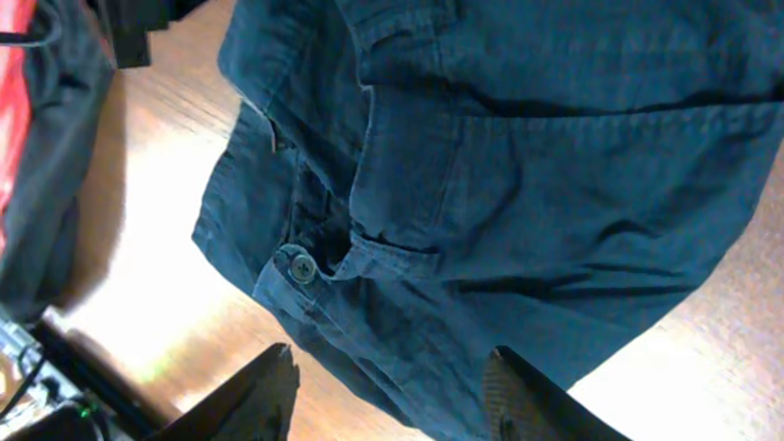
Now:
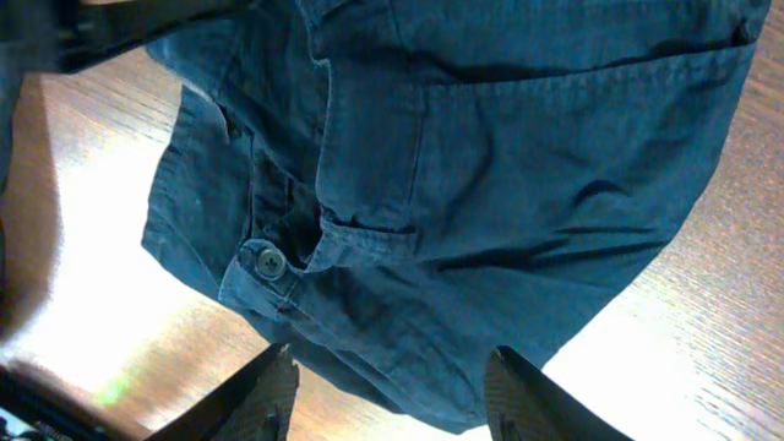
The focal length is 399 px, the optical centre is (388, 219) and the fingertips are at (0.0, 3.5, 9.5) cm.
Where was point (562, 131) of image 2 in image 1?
[591, 170]
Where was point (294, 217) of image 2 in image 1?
[329, 226]
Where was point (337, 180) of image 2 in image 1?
[369, 199]
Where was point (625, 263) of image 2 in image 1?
[649, 305]
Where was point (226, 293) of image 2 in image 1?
[260, 291]
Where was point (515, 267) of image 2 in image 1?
[535, 296]
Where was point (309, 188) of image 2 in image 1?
[344, 202]
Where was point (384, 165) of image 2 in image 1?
[414, 188]
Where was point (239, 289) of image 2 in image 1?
[272, 289]
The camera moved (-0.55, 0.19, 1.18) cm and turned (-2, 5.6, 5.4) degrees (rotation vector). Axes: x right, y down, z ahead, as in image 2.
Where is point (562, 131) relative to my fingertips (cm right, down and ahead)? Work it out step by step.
Match in image 1: (591, 170)
Lens distortion: small
Without the rotation = (591, 170) rotated by (2, -5.6, -5.4) degrees = (539, 142)
Disparity in x = 539 - 562 = -23 px
Pixels from centre = 539 - 388 = 151 px
Depth = (focal length * move right - pixels from centre * move ahead) / disparity = (399 * (-0.55) - 151 * 1.18) / (-23) = (-219.45 - 178.18) / (-23) = -397.63 / (-23) = 17.3 cm
Right of the camera = (x - centre x) * depth / focal length = (562 - 388) * 17.3 / 399 = 7.5 cm
Down from the camera = (y - centre y) * depth / focal length = (131 - 219) * 17.3 / 399 = -3.8 cm
From the fingertips = (right, down, depth) - fingertips = (7.5, -3.8, 17.3) - (0.0, 3.5, 9.5) = (7.5, -7.3, 7.8) cm
Is that point where the fingertips would close? no
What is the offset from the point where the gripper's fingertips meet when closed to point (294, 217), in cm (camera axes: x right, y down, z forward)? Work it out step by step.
Match in image 1: (329, 226)
Lens distortion: small
Without the rotation = (329, 226) rotated by (2, -5.6, -5.4) degrees = (289, 220)
Disparity in x = 289 - 294 = -5 px, too small to triangulate
Depth ~ 24.7 cm
Right of the camera = (x - centre x) * depth / focal length = (294 - 388) * 24.7 / 399 = -5.8 cm
Down from the camera = (y - centre y) * depth / focal length = (217 - 219) * 24.7 / 399 = -0.1 cm
From the fingertips = (right, down, depth) - fingertips = (-5.8, -0.1, 24.7) - (0.0, 3.5, 9.5) = (-5.8, -3.6, 15.2) cm
Is that point where the fingertips would close? no
